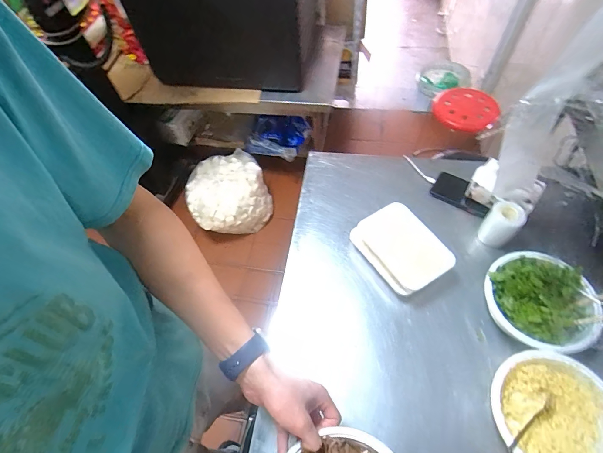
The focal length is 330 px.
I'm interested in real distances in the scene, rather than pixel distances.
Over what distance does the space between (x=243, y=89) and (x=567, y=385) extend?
1433 millimetres

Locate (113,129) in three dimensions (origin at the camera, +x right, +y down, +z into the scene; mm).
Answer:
(-178, -92, 315)

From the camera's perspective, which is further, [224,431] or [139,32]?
[139,32]

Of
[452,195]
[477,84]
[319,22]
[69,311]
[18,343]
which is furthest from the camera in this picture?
[477,84]

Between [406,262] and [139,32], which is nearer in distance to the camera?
[406,262]

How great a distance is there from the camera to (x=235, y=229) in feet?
5.216

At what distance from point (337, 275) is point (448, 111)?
3.993 ft

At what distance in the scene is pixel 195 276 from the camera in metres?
0.382

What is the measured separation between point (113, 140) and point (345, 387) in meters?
0.497

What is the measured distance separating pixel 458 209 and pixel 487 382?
0.353 metres

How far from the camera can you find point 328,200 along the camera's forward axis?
77.2 cm

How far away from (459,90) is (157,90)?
1384 mm

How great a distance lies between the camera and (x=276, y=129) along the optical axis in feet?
5.526

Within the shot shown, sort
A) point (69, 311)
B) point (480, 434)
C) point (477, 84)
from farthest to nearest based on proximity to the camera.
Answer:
point (477, 84) > point (480, 434) > point (69, 311)

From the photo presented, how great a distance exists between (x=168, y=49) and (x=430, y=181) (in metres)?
1.213

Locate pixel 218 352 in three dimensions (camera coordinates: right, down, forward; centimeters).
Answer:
(-9.7, 14.6, 38.7)

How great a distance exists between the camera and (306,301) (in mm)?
648

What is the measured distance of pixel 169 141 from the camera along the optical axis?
1830mm

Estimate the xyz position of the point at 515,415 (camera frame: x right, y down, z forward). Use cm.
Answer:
(32.5, 28.6, 50.5)

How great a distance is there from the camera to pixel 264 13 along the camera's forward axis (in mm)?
1230

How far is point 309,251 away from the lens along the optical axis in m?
0.697

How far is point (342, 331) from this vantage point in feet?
2.010

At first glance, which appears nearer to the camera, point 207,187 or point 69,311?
point 69,311
